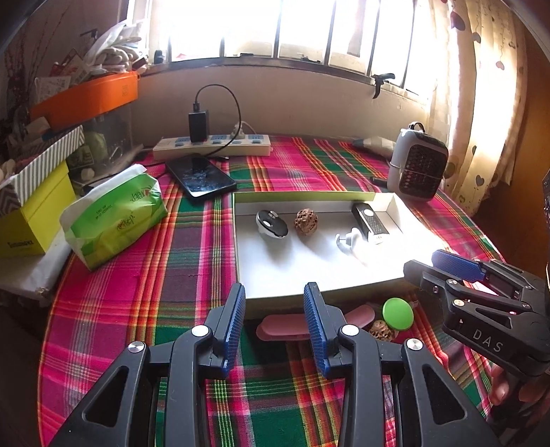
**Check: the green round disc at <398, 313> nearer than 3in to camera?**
No

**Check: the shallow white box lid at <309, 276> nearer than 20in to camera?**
Yes

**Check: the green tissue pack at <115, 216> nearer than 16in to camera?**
Yes

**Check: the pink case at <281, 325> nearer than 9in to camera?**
Yes

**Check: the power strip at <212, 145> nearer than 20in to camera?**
Yes

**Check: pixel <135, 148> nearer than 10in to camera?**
No

